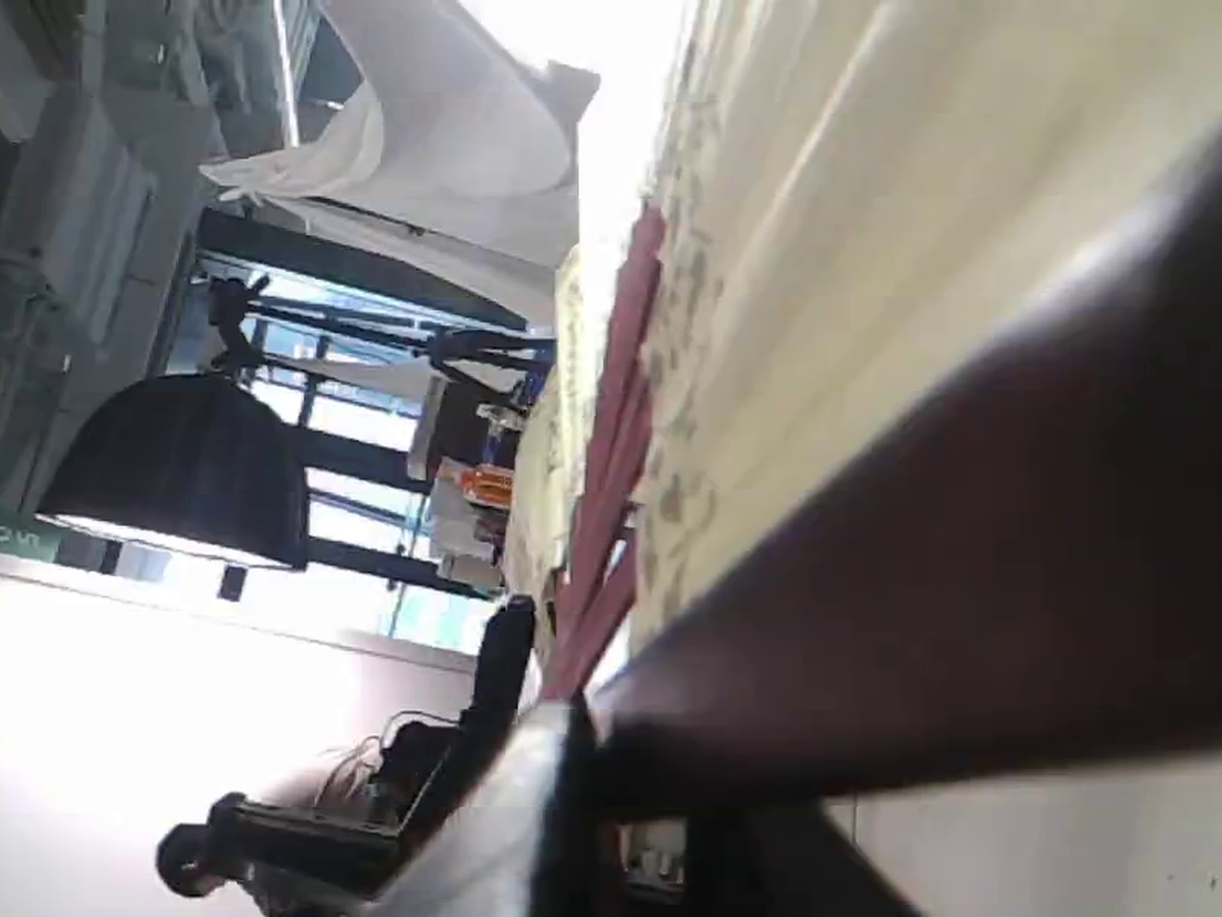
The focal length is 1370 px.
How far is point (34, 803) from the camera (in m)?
3.61
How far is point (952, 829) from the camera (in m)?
0.77
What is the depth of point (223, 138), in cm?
597.9
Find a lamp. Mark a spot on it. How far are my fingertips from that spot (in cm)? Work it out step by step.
Where the fingertips would meet: pixel (636, 804), depth ≈ 12.1 cm
Lamp: pixel (176, 479), depth ≈ 361.0 cm
Forward = object depth - fingertip depth = 361.0 - 12.1 = 348.9 cm
Right of the fingertips ≈ -120.3 cm
Down from the fingertips ≈ 0.0 cm
Straight-line distance = sqrt(forward^2 + right^2 + down^2) = sqrt(348.9^2 + (-120.3)^2 + 0.0^2) = 369.1 cm
